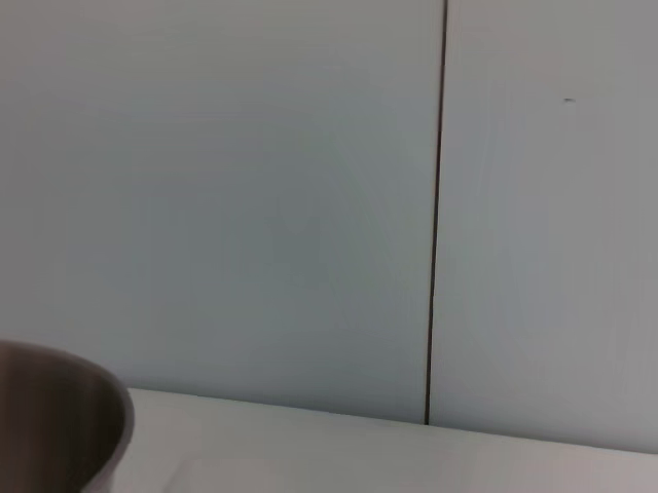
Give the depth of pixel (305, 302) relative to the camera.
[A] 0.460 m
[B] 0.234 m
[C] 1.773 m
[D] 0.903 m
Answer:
A
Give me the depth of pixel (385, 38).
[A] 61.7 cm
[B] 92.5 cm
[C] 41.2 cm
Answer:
C
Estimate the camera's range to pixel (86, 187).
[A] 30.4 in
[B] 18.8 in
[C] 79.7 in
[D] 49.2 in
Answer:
B
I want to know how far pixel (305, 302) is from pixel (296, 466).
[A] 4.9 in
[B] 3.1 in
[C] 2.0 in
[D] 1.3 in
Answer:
A
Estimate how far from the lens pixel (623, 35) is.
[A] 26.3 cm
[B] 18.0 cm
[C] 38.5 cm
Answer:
C
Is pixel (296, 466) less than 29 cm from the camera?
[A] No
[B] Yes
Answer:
A
